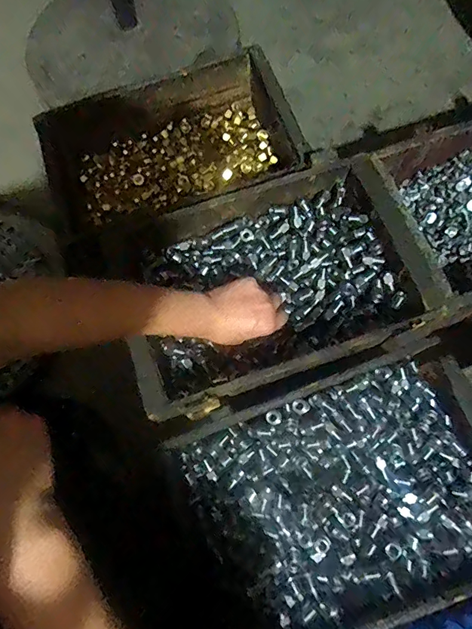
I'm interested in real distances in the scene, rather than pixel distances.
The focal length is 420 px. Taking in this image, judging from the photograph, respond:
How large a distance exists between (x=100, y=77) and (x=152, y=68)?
0.10 m

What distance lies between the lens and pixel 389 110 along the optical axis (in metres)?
0.77

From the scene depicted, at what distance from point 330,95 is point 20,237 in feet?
2.04

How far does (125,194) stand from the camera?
25.37 inches

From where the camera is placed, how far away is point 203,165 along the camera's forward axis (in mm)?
651

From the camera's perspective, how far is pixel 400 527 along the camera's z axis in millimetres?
463

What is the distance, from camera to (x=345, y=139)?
755 millimetres

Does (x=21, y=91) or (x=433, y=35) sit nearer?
(x=433, y=35)

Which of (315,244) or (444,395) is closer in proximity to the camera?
(444,395)

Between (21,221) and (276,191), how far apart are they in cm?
45.3

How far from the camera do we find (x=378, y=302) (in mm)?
524

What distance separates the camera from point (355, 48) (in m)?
0.83

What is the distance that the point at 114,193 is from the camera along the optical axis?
65.3 cm

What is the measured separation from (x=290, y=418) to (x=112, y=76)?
2.305 feet

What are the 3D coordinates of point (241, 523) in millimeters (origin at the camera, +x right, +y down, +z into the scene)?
(6, 227, 455)

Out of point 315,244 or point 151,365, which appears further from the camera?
point 315,244

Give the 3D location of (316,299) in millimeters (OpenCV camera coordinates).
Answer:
(108, -20, 561)

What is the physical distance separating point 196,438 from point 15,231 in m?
0.50

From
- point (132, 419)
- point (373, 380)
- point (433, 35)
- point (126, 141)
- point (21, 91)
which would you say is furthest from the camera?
point (21, 91)

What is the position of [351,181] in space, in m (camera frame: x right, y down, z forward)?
(0.151, -0.174, 0.546)

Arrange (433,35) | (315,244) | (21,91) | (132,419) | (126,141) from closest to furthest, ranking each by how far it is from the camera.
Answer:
(132,419) → (315,244) → (126,141) → (433,35) → (21,91)

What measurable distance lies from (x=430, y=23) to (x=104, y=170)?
0.67 meters

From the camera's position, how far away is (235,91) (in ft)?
2.29
